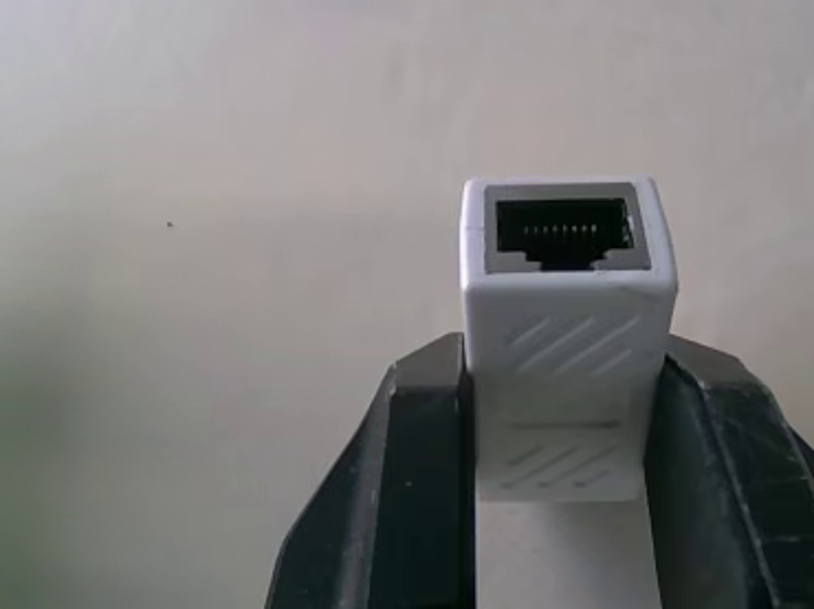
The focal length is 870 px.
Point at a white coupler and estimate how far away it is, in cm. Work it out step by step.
Location: (564, 282)
Edges: (463, 338), (665, 338)
Apparent span = 665 - 463 = 202 px
Real span: about 2.0 cm
Depth = focal length * real span / apparent span = 870 * 2.0 / 202 = 8.6 cm
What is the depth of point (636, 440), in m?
0.095
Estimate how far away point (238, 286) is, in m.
0.128
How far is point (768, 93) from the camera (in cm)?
12.9
